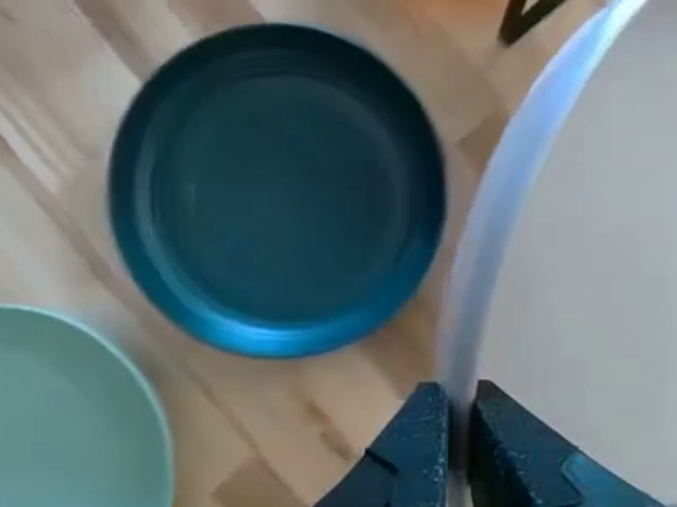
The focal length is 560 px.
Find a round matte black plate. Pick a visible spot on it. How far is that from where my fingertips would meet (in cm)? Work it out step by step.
Where the fingertips would meet: pixel (458, 407), depth ≈ 10.9 cm
Round matte black plate: pixel (279, 192), depth ≈ 35.1 cm
Forward = object depth - fingertip depth = 35.1 - 10.9 = 24.2 cm
Right of the fingertips ≈ -8.9 cm
Down from the fingertips ≈ -9.4 cm
Total distance = √(forward² + right² + down²) = √(24.2² + (-8.9)² + (-9.4)²) = 27.4 cm
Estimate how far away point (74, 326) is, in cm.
32.3
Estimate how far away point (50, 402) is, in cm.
34.2
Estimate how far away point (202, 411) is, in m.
0.355
